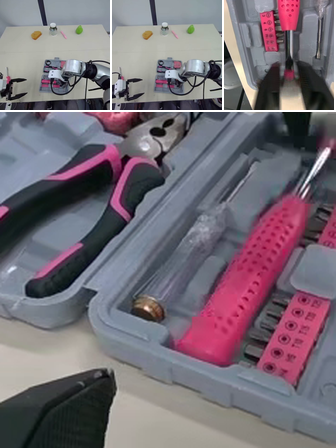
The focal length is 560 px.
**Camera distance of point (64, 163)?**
29.9 cm.

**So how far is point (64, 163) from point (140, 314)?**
11.1 cm.

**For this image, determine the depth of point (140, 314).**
22.5 cm.

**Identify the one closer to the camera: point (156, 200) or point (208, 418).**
Point (208, 418).

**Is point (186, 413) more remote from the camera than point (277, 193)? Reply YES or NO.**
NO.

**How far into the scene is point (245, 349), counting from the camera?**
21.2 cm.

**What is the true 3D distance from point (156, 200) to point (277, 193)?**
6.1 cm.

